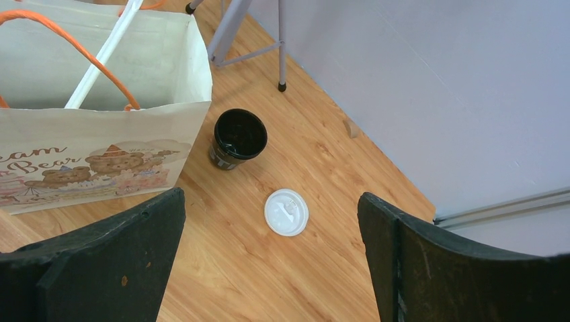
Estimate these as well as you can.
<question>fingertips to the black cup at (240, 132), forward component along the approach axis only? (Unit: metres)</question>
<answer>Approx. 0.294 metres.</answer>
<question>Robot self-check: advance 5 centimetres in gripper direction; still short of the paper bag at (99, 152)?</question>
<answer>yes</answer>
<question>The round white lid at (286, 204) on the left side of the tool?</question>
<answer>no</answer>
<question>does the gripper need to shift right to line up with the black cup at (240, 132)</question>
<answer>no</answer>
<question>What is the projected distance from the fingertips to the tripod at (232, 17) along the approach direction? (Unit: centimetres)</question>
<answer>35.9 centimetres or so.</answer>
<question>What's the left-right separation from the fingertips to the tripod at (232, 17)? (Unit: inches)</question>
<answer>That's 2.8 inches left.</answer>
